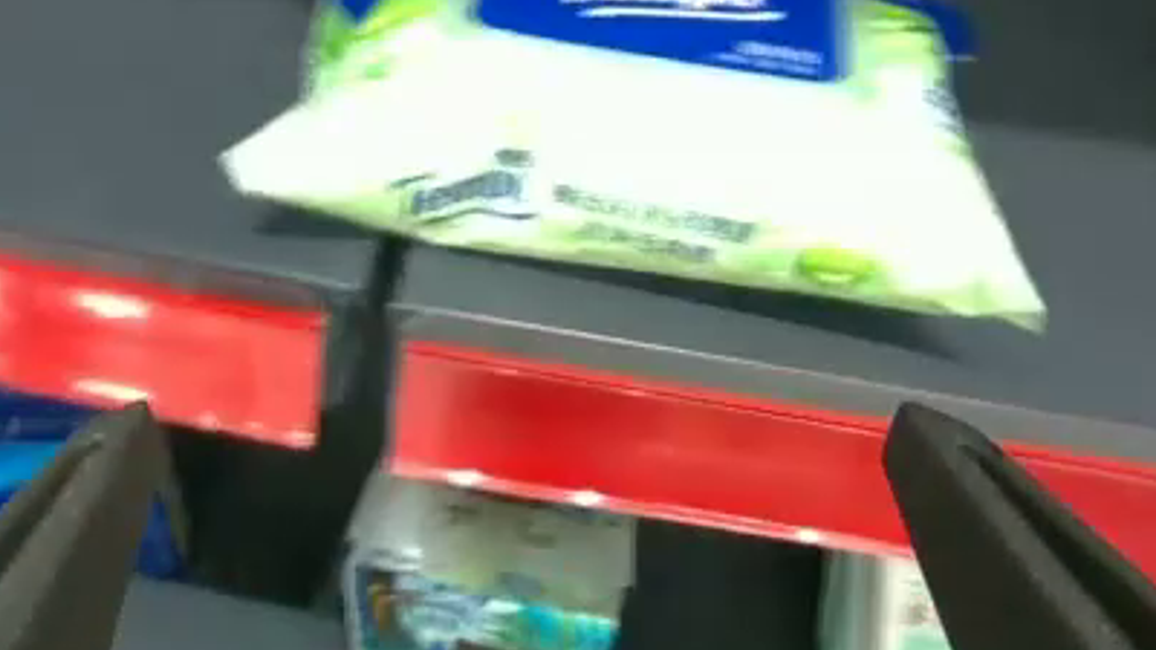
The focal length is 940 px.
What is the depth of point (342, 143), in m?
0.24
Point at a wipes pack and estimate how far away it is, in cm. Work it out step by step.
Position in the image: (637, 108)
Edges: (310, 60), (969, 152)
Apparent size = √((969 − 310)² + (152 − 60)²) = 665 px
Physical size ≈ 17.6 cm
Depth = focal length × physical size ÷ apparent size = 940 × 17.6 ÷ 665 = 24.9 cm
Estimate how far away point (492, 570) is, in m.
0.45
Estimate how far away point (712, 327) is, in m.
0.26
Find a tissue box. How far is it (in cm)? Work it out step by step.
Position in the image: (489, 579)
Edges: (344, 575), (614, 639)
Apparent size = √((614 − 344)² + (639 − 575)²) = 277 px
Physical size ≈ 13.5 cm
Depth = focal length × physical size ÷ apparent size = 940 × 13.5 ÷ 277 = 45.8 cm
